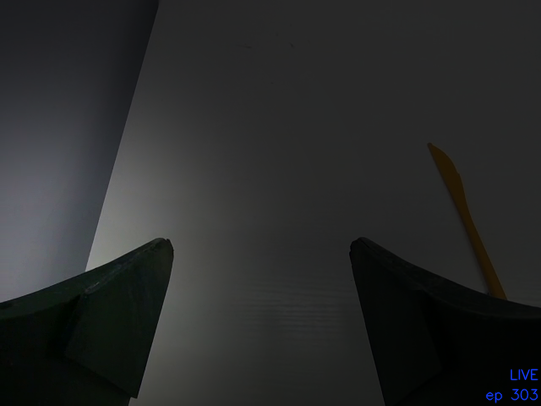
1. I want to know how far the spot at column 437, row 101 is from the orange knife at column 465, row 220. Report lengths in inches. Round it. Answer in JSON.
{"result_in": 5}
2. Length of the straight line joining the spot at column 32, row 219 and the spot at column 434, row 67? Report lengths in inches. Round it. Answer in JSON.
{"result_in": 16}
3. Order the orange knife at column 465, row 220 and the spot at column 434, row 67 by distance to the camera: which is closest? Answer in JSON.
{"result": "orange knife at column 465, row 220"}
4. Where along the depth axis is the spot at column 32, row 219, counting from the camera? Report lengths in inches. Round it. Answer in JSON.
{"result_in": 11}
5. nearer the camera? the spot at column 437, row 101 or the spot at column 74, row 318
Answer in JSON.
{"result": "spot at column 74, row 318"}
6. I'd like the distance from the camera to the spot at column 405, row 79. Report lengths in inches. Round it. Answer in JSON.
{"result_in": 13}
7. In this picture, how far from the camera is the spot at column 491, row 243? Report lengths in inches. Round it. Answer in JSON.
{"result_in": 10}
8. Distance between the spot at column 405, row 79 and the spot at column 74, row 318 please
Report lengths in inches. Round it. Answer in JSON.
{"result_in": 13}
